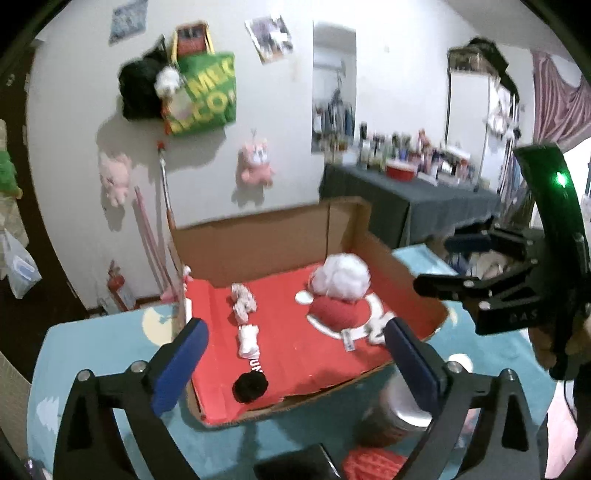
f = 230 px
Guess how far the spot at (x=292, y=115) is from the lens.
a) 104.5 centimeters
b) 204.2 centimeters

a

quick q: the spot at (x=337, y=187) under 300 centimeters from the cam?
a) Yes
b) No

a

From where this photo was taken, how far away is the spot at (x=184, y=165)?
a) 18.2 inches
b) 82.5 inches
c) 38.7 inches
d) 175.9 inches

c

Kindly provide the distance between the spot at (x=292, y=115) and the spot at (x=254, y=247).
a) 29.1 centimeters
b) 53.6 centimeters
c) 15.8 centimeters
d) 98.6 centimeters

d

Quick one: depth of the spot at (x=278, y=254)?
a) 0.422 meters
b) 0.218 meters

a

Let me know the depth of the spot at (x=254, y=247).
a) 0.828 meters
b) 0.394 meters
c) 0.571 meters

b

